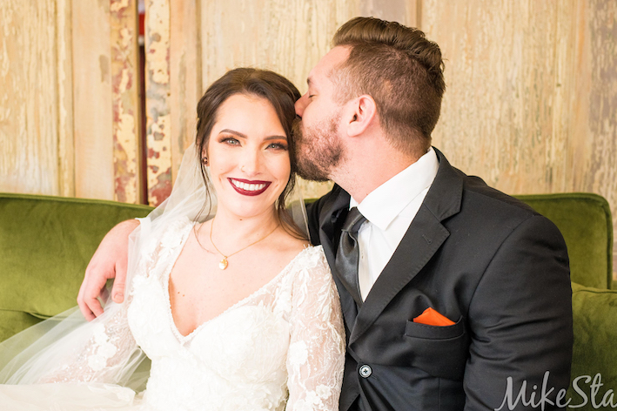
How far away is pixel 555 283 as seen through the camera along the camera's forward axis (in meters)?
1.41

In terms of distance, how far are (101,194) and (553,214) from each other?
6.54 feet

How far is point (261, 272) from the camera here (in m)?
1.81

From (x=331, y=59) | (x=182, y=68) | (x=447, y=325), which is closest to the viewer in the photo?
(x=447, y=325)

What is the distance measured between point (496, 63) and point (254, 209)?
4.93 feet

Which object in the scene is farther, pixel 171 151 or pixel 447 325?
pixel 171 151

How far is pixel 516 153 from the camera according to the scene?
274 cm

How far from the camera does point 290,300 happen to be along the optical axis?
172 cm

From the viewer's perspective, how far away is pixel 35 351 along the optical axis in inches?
77.8

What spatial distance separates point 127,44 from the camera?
2601 millimetres

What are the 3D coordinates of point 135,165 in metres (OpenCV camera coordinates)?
(-0.82, -0.19, 2.66)

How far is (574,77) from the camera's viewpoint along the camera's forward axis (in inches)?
106

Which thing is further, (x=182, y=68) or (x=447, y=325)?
(x=182, y=68)

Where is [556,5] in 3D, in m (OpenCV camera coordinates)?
(1.12, -0.91, 2.65)

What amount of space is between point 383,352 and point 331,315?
7.2 inches

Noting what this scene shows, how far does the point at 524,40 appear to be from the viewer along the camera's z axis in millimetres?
2668

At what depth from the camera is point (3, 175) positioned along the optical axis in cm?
273

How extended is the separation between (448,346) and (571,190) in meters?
1.62

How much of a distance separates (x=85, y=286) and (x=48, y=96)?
1199mm

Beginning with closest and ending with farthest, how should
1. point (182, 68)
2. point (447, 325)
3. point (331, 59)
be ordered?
point (447, 325), point (331, 59), point (182, 68)

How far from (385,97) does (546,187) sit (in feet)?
4.58

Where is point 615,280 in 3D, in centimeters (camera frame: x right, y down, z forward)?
(123, 30, 237)
